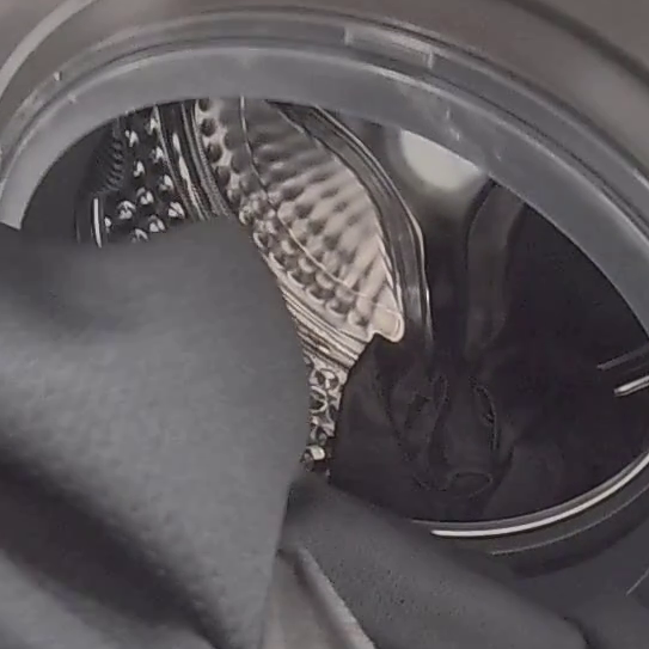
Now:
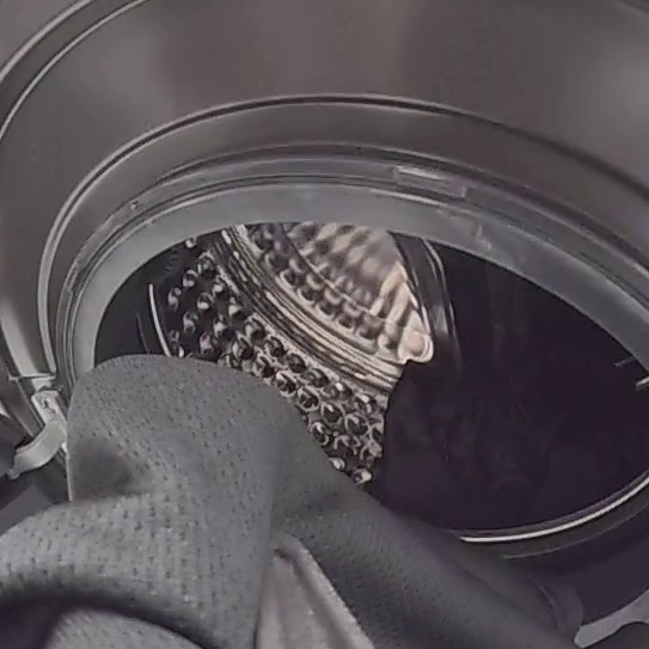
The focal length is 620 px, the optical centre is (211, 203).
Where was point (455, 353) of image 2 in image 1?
[427, 336]
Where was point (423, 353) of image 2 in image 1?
[394, 332]
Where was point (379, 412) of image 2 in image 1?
[337, 388]
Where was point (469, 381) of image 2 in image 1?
[437, 365]
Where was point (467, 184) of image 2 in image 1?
[441, 54]
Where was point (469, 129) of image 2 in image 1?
out of view
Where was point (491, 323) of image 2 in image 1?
[469, 307]
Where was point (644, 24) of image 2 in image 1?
out of view
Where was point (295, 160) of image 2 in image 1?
[239, 18]
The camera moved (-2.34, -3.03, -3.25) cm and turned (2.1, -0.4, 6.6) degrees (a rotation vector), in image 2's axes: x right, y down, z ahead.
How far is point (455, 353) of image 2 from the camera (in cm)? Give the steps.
In image 1: (427, 336)
Lens distortion: too large to triangulate
Estimated depth ~ 54.0 cm
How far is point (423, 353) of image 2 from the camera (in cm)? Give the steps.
In image 1: (394, 332)
Lens distortion: too large to triangulate
Estimated depth ~ 55.6 cm
